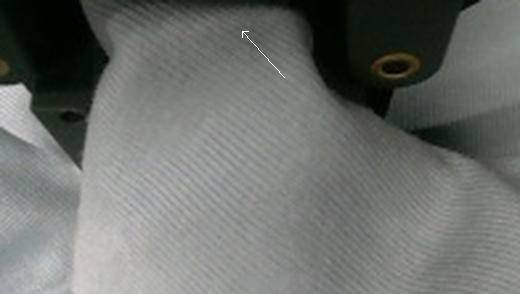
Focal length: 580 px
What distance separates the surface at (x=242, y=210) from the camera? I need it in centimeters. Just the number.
6.8

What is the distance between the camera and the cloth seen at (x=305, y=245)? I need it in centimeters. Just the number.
6.9

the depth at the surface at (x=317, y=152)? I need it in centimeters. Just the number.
7.1

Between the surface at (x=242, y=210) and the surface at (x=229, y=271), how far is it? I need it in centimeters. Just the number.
0.7

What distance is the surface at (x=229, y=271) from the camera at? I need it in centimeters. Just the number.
6.7

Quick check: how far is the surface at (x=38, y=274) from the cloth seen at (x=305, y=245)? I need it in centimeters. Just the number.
7.9

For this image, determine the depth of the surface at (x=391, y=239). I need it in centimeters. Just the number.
7.3

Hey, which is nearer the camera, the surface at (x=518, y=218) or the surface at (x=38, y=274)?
surface at (x=518, y=218)

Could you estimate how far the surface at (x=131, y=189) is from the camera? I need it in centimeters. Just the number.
6.9

